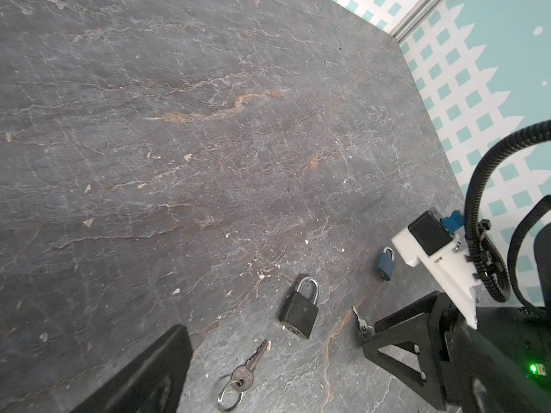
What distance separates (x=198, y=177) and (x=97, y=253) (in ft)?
0.303

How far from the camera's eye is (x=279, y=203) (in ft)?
0.966

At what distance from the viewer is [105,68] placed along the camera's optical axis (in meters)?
0.256

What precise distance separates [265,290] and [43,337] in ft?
0.473

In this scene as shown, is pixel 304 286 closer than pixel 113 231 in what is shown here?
No

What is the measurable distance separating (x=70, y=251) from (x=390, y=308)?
317mm

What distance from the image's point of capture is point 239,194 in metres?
0.275

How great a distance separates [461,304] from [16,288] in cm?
30.3

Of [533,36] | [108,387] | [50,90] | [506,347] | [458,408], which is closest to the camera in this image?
[108,387]

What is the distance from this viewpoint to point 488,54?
508 mm

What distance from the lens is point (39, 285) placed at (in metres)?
0.191

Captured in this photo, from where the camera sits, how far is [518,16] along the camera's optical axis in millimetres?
454

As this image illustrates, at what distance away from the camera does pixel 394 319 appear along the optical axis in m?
0.266

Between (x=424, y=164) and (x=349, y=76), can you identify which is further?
(x=424, y=164)

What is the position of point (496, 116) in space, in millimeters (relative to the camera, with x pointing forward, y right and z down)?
(504, 496, -189)

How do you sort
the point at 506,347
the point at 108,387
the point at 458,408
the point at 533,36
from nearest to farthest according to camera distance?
the point at 108,387
the point at 506,347
the point at 458,408
the point at 533,36

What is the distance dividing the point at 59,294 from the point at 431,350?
26.6cm

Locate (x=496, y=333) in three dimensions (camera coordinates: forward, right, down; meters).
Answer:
(0.182, 0.172, 0.093)

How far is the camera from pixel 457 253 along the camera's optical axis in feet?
0.675

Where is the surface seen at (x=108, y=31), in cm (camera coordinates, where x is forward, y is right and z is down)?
(26.8, -15.4, -15.4)

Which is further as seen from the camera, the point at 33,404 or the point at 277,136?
the point at 277,136

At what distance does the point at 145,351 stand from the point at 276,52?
0.390 metres

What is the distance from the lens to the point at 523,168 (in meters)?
0.471
